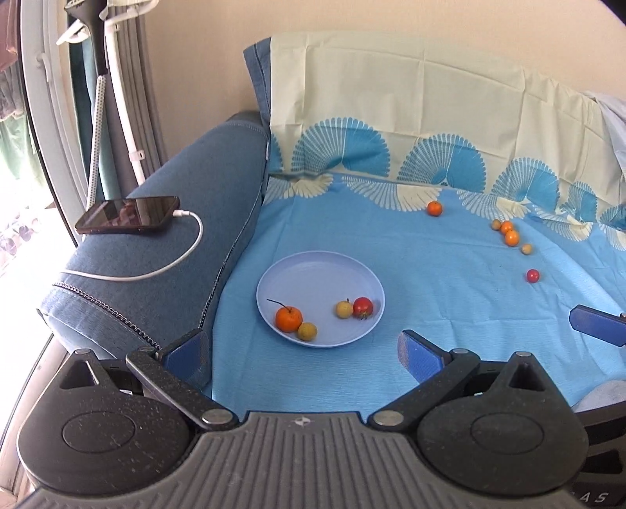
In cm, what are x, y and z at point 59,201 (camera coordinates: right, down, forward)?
(-90.2, -22.3, 76.9)

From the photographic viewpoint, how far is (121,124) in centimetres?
64.9

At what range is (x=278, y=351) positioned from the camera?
0.389 metres

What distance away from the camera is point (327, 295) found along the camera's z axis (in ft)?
1.532

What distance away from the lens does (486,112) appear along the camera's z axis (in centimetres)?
61.1

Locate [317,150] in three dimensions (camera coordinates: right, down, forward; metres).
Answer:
(0.033, -0.290, 0.719)

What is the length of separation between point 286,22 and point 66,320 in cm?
92.1

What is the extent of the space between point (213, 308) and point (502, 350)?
0.464m

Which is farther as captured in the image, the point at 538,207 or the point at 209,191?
the point at 538,207

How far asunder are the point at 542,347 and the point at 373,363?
0.321m

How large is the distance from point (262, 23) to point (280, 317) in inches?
33.98

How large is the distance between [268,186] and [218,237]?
0.329 meters

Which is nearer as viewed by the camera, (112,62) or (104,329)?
(104,329)

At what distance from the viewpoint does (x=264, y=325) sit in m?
0.418

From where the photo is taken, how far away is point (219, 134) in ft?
2.137

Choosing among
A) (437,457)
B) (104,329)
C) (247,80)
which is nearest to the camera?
(437,457)

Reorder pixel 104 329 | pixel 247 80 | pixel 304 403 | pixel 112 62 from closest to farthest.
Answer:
1. pixel 104 329
2. pixel 304 403
3. pixel 112 62
4. pixel 247 80

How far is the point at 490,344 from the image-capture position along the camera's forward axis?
38.7 centimetres

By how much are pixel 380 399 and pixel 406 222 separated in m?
0.427

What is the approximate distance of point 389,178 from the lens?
75.0 centimetres

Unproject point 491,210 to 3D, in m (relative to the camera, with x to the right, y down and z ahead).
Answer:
(0.511, -0.143, 0.671)

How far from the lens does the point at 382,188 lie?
0.728m

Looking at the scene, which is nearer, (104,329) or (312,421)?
(312,421)
